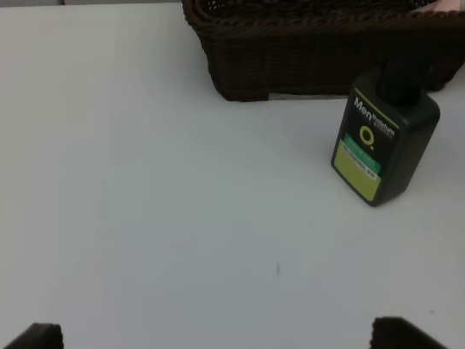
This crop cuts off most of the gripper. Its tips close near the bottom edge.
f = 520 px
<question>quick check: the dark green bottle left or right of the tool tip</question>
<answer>right</answer>
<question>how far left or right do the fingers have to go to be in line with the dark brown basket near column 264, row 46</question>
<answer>right: 5.4 centimetres</answer>
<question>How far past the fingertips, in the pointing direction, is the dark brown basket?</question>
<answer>~37.4 centimetres</answer>
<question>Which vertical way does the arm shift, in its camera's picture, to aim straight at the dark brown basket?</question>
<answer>up</answer>
